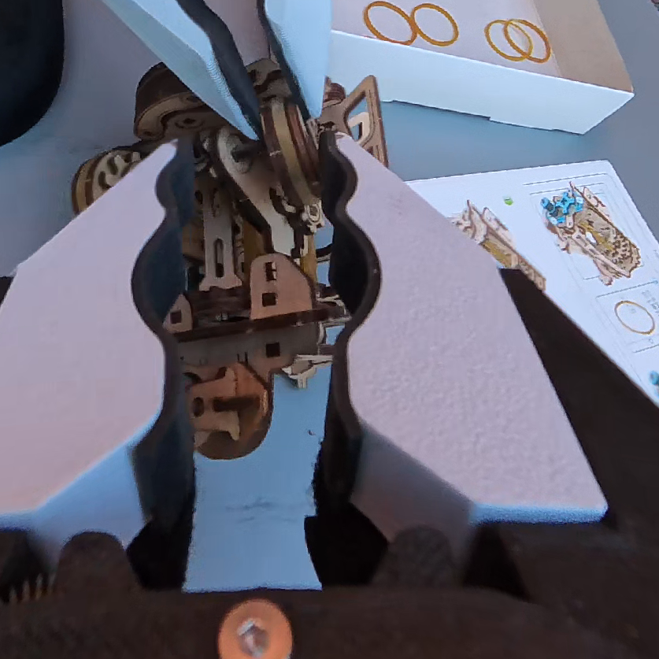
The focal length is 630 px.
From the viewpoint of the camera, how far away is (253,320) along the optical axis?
0.147m

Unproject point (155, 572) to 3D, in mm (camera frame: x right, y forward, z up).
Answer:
(-47, 180, -61)

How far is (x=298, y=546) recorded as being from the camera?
199 millimetres

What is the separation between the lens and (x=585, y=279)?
28.4 centimetres

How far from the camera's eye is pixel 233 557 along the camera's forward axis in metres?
0.190

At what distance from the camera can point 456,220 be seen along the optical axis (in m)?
0.266

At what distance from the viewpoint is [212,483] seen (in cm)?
19.3

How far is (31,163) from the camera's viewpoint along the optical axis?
19.6 centimetres

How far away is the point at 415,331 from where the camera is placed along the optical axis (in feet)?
0.288

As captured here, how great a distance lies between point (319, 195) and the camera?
14.6cm
